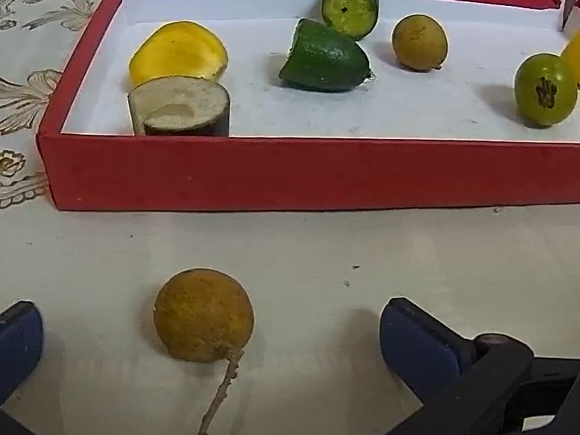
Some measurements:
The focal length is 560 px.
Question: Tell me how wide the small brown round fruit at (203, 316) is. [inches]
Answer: My estimate is 1.0 in.

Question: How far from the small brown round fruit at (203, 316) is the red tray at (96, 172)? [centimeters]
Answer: It's about 7.1 cm.

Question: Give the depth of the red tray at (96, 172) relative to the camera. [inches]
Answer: 7.4 in from the camera.

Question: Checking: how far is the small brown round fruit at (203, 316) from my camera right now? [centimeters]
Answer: About 13.9 cm.

